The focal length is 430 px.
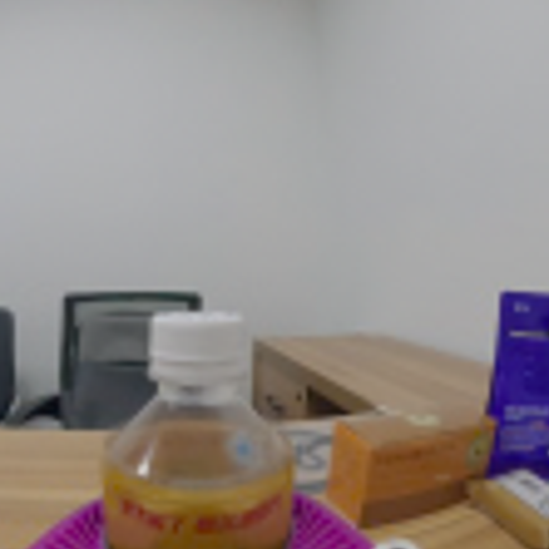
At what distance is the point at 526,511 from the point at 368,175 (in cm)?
140.4

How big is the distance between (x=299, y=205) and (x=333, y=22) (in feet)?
2.826

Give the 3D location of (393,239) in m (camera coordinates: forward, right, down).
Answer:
(1.420, 0.403, -0.121)

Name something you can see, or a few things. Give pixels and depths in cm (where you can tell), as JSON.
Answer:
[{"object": "orange box", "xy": [403, 467], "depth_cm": 30.4}, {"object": "clear plastic bottle", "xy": [195, 487]}, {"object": "purple box", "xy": [541, 378], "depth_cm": 37.4}, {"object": "office chair", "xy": [126, 353], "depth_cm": 104.5}]

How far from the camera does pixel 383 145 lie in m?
1.444

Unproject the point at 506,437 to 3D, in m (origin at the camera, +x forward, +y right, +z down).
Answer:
(0.375, 0.248, 0.157)

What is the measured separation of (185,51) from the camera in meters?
1.602

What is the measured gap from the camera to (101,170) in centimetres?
147.5

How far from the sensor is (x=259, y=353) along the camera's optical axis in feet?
4.206

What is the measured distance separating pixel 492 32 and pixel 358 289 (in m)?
1.059

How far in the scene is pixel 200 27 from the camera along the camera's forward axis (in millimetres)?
1627

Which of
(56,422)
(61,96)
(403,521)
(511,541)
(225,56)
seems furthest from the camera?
(225,56)

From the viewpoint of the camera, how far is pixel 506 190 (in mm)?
941

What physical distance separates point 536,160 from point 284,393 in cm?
86.2

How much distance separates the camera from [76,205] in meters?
1.440

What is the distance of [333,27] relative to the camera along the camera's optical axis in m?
1.661

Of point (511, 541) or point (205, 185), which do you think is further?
point (205, 185)

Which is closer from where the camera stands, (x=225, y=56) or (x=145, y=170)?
(x=145, y=170)
